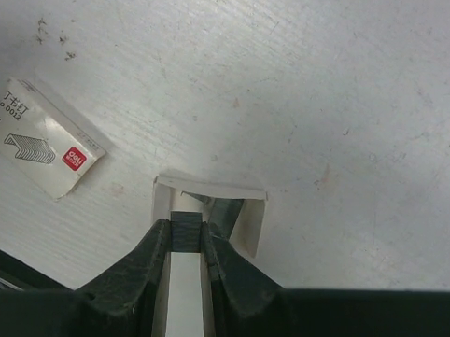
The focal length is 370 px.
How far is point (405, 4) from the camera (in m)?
0.15
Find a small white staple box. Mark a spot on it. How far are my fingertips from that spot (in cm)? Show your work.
Where the fingertips would meet: pixel (186, 229), depth ≈ 14.9 cm
Small white staple box: pixel (25, 127), depth ≈ 16.2 cm
Forward = object depth − fingertip depth = 16.2 − 14.9 = 1.3 cm
Right of the fingertips ≈ -7.1 cm
Down from the fingertips ≈ -4.3 cm
Straight-line distance = √(forward² + right² + down²) = √(1.3² + (-7.1)² + (-4.3)²) = 8.4 cm
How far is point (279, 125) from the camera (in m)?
0.17
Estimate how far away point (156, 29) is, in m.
0.16
